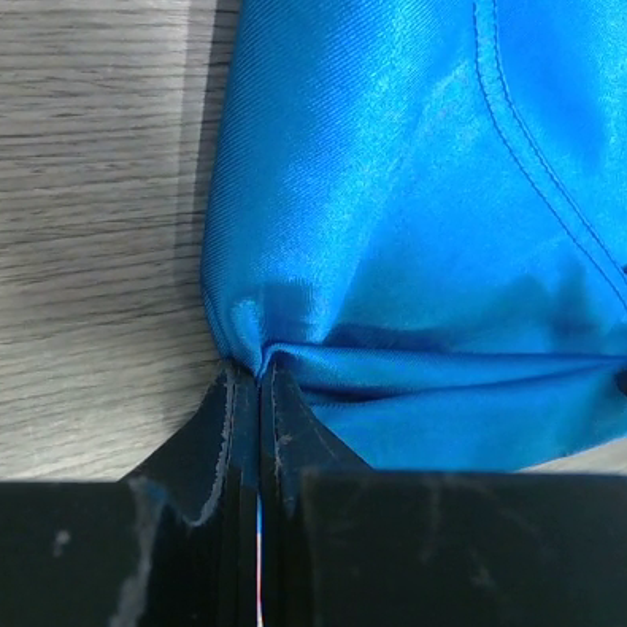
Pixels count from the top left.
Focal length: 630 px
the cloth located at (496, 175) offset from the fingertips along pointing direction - 37 millimetres
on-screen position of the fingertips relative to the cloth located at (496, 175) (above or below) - below
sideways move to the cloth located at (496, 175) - 58 millimetres to the right
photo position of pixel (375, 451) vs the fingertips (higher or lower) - lower
